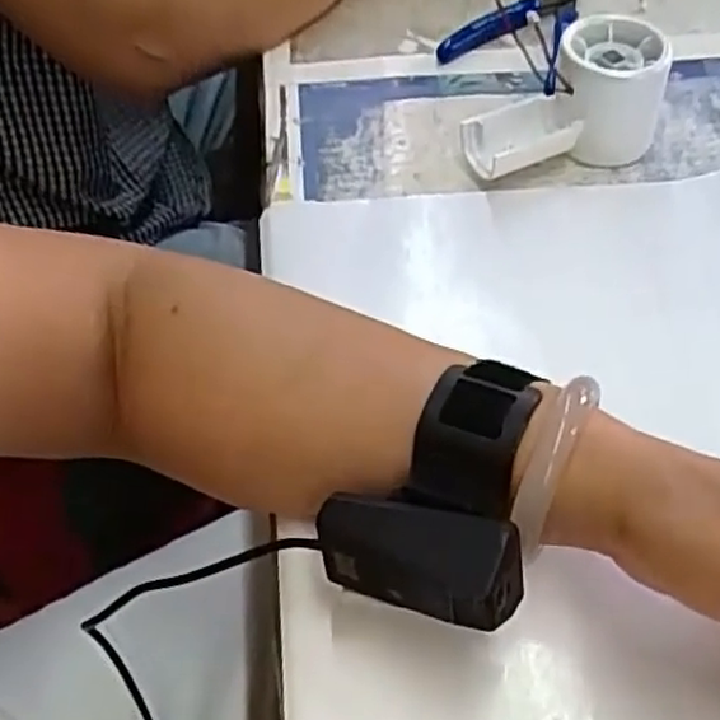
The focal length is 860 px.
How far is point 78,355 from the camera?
33.2 centimetres

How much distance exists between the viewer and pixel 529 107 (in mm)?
475

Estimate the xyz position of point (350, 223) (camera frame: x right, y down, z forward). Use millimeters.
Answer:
(0, -68, 455)

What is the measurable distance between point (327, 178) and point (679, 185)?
191mm

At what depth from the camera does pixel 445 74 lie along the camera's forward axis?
545mm

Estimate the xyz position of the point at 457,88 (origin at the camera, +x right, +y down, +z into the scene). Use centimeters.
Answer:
(6.4, -16.1, 53.4)

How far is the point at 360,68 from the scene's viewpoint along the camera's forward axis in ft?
1.78

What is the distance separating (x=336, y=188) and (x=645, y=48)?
0.18m

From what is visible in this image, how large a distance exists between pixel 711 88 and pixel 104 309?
38.5 cm

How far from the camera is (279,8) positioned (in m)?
0.56

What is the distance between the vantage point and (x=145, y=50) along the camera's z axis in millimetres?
514

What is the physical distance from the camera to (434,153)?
491 millimetres

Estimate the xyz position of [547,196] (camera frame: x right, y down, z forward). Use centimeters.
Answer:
(10.4, -8.6, 46.4)

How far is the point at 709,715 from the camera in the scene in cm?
28.1

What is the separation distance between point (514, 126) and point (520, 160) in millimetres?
19

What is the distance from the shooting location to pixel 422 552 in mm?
271
